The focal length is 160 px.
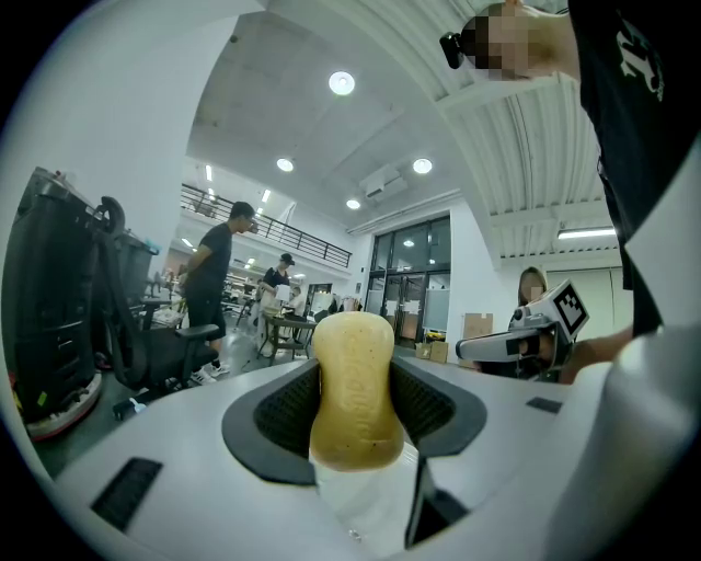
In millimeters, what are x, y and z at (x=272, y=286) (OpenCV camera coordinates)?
(-1177, 110, 2255)

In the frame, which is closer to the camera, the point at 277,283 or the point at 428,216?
the point at 277,283

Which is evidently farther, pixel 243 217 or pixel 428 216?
pixel 428 216

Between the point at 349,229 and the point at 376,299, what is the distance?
3508 millimetres

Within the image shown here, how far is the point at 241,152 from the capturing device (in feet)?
14.192

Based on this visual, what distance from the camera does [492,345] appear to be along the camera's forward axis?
0.512 feet

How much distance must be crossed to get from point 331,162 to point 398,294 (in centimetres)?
522.8

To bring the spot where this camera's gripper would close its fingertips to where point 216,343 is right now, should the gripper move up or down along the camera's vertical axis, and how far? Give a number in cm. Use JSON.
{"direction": "down", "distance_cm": 54.9}

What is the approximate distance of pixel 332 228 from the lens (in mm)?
7451

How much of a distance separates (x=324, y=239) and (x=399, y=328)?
189.04 inches

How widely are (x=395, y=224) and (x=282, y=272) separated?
193.37 inches

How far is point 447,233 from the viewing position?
4899mm

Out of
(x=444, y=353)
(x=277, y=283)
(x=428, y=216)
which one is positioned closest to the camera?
(x=277, y=283)

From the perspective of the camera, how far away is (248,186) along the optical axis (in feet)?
19.610

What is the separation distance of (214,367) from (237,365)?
15.34 inches

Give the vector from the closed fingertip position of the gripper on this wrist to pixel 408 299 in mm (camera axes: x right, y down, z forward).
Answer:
(1847, 654, 5359)

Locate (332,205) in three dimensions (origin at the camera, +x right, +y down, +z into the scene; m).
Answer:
(-0.941, -3.284, 6.995)

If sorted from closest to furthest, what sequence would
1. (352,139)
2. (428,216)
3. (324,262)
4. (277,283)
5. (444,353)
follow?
(277,283)
(444,353)
(352,139)
(428,216)
(324,262)

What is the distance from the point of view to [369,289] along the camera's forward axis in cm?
680.2

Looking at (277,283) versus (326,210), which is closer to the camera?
(277,283)

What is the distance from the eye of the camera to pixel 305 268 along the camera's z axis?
6929 millimetres

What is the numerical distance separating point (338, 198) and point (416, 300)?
5.245m

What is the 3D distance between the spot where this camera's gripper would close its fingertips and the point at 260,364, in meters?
2.268

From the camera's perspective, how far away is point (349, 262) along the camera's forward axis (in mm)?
7711

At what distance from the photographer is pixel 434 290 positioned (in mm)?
4819

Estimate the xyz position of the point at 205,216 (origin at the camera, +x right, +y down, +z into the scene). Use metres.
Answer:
(-4.543, -1.923, 3.899)

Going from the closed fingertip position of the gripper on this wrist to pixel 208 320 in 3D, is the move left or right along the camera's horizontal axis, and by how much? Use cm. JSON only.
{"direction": "left", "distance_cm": 113.2}
